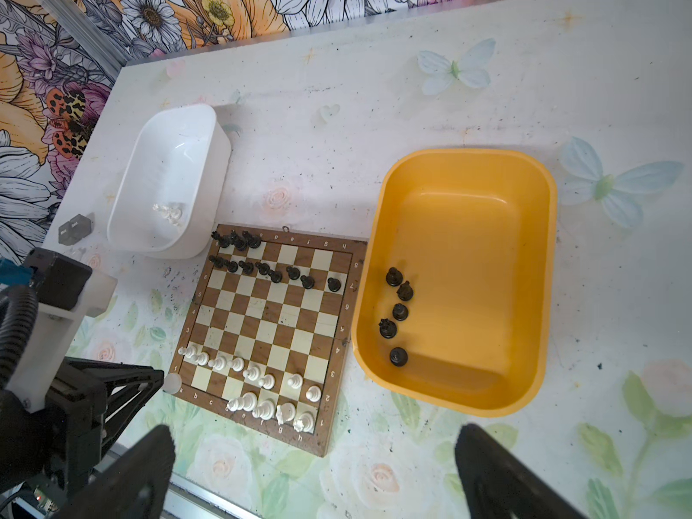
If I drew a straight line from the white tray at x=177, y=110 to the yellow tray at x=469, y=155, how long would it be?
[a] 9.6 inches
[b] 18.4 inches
b
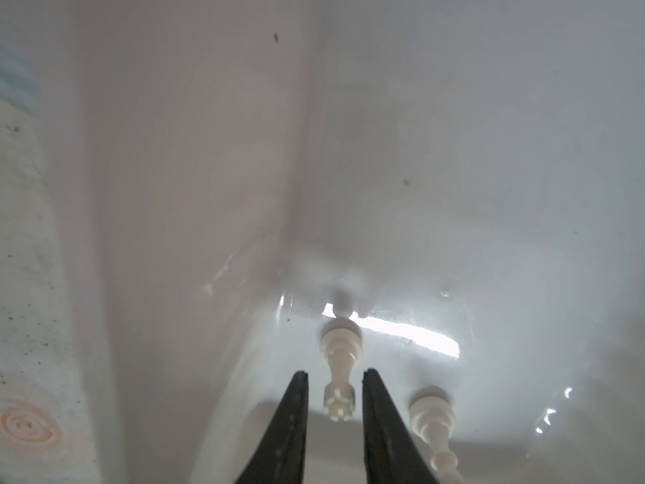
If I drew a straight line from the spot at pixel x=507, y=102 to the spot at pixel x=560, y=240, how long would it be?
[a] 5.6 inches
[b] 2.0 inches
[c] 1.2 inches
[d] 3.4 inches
b
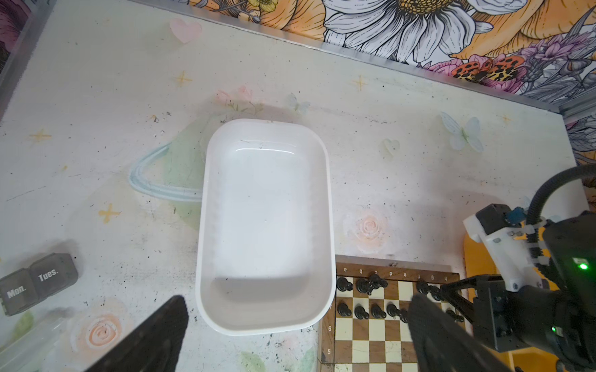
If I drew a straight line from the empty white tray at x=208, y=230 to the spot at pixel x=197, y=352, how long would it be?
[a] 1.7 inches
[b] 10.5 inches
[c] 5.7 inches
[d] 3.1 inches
c
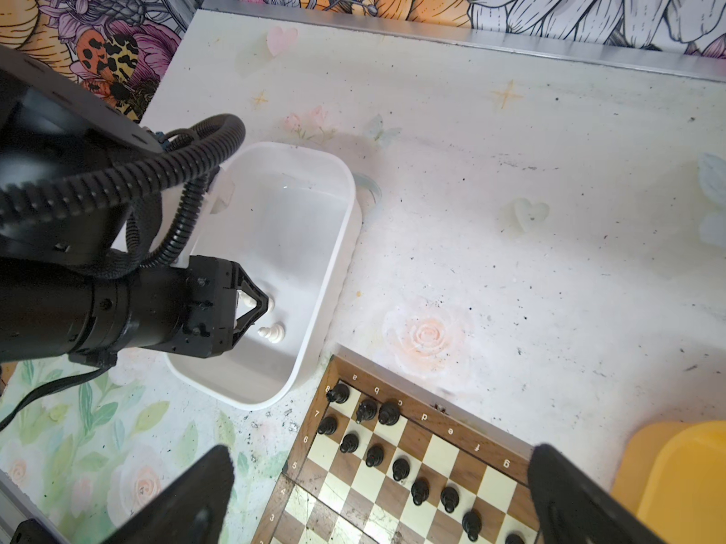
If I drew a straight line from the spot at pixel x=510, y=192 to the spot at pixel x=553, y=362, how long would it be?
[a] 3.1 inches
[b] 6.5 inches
b
